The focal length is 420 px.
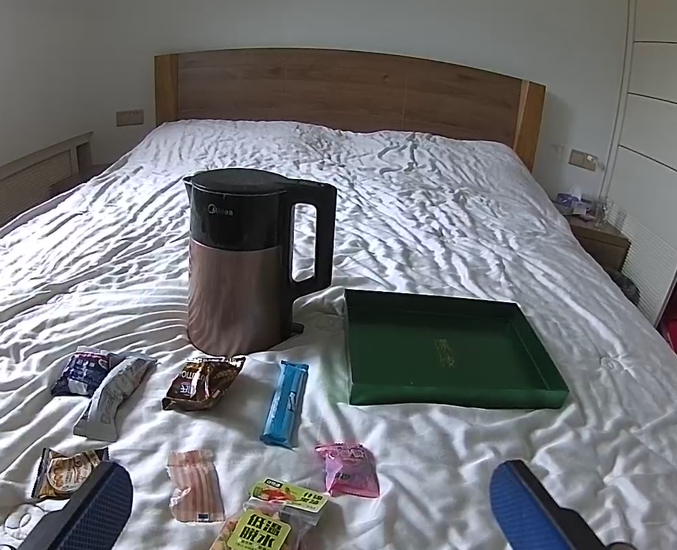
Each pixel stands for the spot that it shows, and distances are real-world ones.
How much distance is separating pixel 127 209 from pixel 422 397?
0.907m

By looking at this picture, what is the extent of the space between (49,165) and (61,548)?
7.261 feet

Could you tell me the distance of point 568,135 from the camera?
1.866m

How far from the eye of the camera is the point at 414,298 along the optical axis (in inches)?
26.35

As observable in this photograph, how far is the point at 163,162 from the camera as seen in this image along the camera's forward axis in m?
1.427

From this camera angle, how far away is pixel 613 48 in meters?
1.607

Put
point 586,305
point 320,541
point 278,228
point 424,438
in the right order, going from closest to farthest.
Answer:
point 320,541 → point 424,438 → point 278,228 → point 586,305

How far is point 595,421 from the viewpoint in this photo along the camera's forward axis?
0.471 meters

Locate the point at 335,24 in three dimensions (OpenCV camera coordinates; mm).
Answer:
(4, -1178, 1734)

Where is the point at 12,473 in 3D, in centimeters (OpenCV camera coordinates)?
(-34.3, 19.5, 31.1)

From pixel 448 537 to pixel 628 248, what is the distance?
193.2 centimetres

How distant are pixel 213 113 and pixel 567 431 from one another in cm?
194.3

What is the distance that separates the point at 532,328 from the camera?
66.0 cm

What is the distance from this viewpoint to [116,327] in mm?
553

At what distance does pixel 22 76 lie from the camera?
1366 mm

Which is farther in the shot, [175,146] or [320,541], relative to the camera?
[175,146]

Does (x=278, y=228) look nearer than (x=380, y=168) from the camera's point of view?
Yes

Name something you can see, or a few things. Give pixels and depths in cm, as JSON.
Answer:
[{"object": "yellow-green bag", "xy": [267, 540], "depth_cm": 27.1}, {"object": "empty green tray", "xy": [446, 354], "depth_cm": 59.2}]
